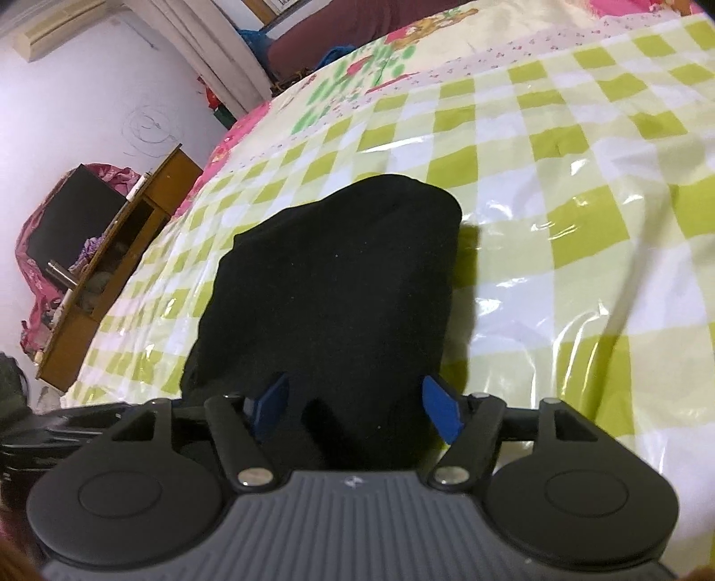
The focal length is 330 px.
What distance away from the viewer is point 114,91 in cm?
151.8

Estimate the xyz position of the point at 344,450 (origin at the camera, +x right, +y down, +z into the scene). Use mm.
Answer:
(-3, 66, 135)

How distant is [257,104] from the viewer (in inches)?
84.02

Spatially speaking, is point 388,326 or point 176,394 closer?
point 388,326

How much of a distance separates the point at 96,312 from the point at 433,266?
1531 mm

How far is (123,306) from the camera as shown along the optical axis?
80.5 centimetres

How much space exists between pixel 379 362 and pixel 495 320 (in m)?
0.088

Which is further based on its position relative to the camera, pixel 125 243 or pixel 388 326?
pixel 125 243

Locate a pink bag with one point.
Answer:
(27, 237)

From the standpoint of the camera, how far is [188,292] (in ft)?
1.616

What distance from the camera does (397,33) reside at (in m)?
0.838

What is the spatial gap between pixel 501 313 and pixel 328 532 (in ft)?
0.586

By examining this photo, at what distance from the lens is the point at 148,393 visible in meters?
0.406

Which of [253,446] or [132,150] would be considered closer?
[253,446]

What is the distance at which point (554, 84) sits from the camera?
298 mm

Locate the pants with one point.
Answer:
(340, 277)

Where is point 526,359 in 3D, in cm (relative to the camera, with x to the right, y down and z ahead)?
(9.4, 3.2, 16.1)

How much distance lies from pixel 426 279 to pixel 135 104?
2575 mm

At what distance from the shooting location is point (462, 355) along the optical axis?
0.193 m
